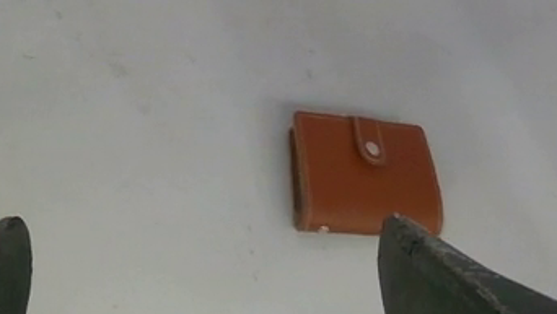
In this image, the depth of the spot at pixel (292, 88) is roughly 49 cm.
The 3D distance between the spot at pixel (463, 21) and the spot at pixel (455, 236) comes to 19 cm.
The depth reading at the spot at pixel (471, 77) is 57 cm.
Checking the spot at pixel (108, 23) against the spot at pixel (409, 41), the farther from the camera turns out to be the spot at pixel (409, 41).
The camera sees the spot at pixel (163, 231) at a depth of 40 cm.
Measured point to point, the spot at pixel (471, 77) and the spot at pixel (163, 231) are 30 cm apart.
